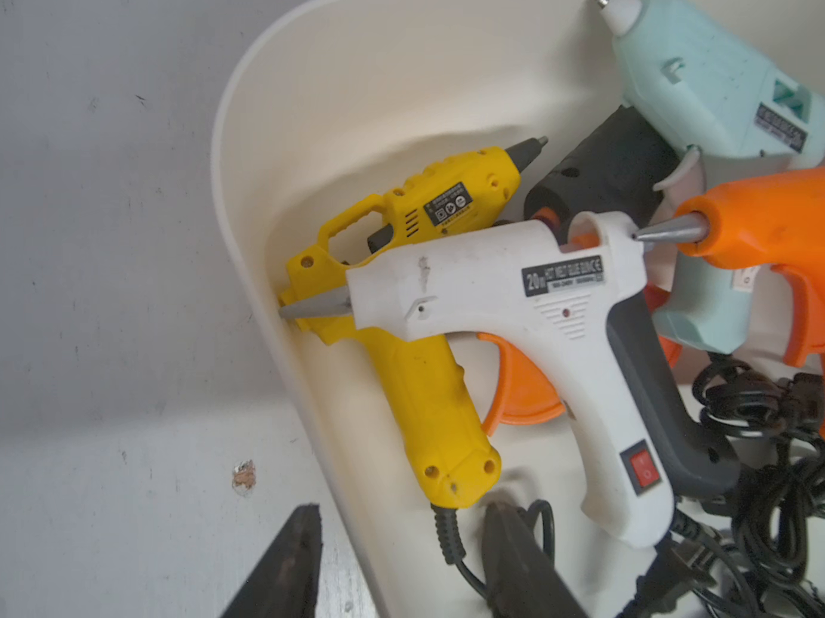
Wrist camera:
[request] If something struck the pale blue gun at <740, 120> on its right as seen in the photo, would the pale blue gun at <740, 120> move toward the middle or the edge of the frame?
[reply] the middle
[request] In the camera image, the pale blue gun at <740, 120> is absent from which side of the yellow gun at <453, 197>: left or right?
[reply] left
